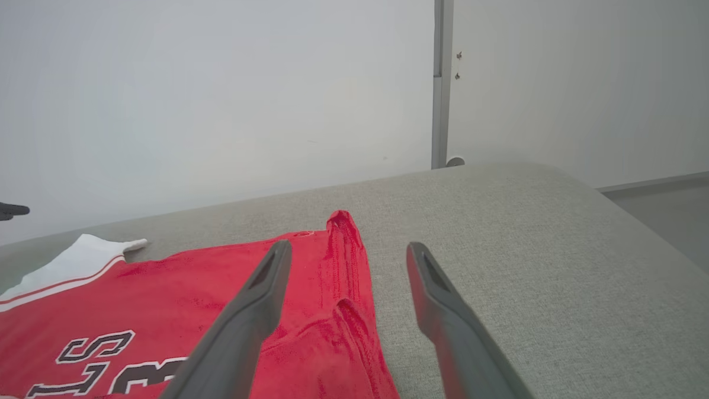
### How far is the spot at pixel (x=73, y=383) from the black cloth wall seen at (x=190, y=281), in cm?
Not found

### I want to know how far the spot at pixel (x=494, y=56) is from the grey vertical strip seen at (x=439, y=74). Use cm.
12.5 centimeters

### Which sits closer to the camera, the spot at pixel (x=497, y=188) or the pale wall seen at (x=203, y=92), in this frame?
The spot at pixel (x=497, y=188)

